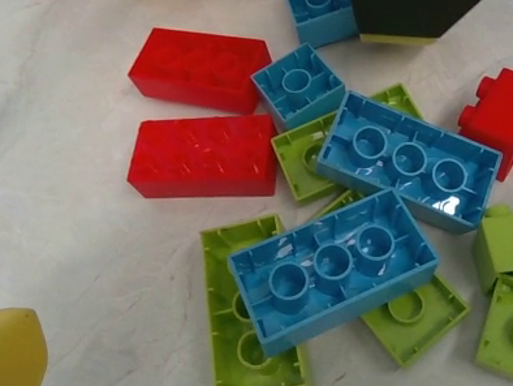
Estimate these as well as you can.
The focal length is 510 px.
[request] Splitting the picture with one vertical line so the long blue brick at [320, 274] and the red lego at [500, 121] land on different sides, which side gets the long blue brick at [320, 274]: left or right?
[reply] left
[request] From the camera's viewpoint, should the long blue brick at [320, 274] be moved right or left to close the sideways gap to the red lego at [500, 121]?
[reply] right
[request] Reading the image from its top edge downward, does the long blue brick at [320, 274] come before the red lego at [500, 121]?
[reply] no
